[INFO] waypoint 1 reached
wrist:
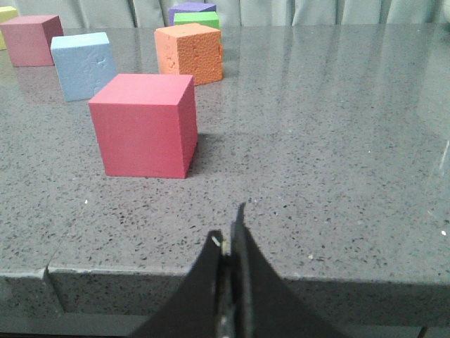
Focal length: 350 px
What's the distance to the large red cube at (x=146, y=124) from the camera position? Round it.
0.24 meters.
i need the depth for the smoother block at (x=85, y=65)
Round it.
0.39 meters.
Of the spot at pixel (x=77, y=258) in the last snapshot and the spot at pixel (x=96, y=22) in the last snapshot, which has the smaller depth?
The spot at pixel (x=77, y=258) in the last snapshot.
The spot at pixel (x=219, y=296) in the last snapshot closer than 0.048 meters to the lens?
No.
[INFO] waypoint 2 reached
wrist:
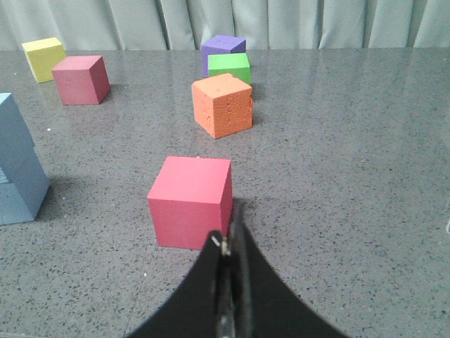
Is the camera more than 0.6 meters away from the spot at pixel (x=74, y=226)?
No.
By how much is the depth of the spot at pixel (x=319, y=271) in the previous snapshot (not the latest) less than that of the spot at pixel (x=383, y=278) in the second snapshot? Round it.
0.10 meters.
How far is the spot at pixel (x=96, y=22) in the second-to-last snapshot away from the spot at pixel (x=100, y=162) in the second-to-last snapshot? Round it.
0.56 meters.
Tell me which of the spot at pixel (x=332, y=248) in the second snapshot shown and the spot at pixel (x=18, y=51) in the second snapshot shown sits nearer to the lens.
The spot at pixel (x=332, y=248) in the second snapshot shown.
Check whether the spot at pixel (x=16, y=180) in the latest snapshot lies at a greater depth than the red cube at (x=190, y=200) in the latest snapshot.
Yes.
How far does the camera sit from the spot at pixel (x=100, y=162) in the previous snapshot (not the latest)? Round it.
0.28 meters.
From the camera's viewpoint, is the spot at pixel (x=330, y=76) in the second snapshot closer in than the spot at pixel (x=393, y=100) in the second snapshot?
No.
